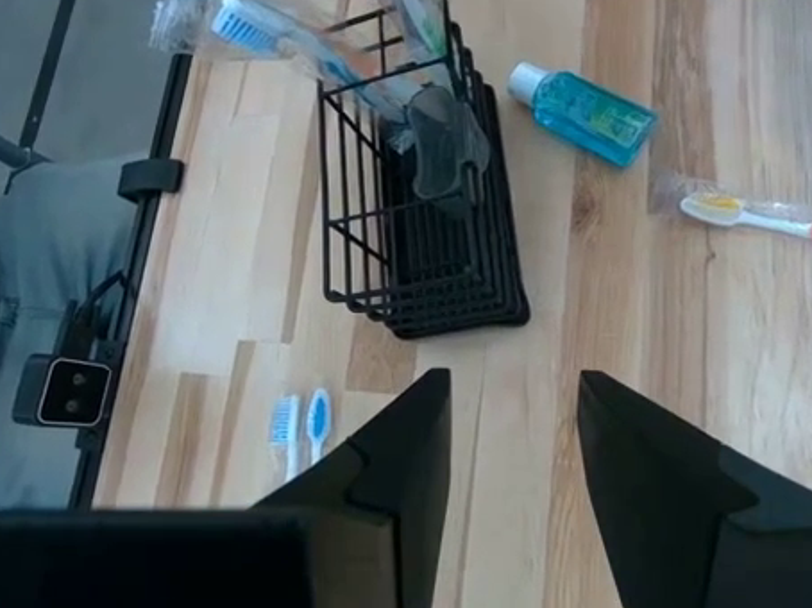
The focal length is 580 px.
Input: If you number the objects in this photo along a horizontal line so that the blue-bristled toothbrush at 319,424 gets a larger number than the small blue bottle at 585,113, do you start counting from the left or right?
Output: right
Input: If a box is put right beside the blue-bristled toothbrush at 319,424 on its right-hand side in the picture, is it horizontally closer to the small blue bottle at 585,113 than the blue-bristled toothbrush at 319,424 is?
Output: yes
